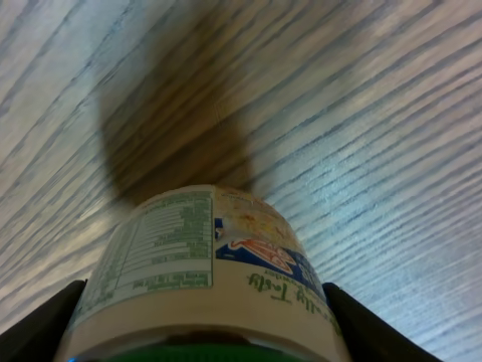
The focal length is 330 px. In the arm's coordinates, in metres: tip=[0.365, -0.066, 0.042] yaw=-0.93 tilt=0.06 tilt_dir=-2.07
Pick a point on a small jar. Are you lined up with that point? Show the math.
Small jar: at (192, 250)
Spot straight below the gripper: (205, 210)
Gap right in the picture ≈ -0.004 m
Gap up in the picture ≈ 0.028 m, ignoring height (the point only appears below the landing spot because of the viewpoint)
Picture right, in the arm's axes = (cos(yaw), sin(yaw)) = (cos(-0.93), sin(-0.93)) = (0.598, -0.802)
Picture up, in the arm's axes = (-sin(yaw), cos(yaw)) = (0.802, 0.598)
Move = gap right · picture right + gap up · picture up = -0.004 · (0.598, -0.802) + 0.028 · (0.802, 0.598) = (0.020, 0.020) m
New position = tip + move = (0.365, -0.066) + (0.020, 0.020) = (0.385, -0.046) m
Distance to move = √(0.020² + 0.020²) = 0.028 m
Lined up (within 0.02 m)? 0.028 ≥ 0.02, so no
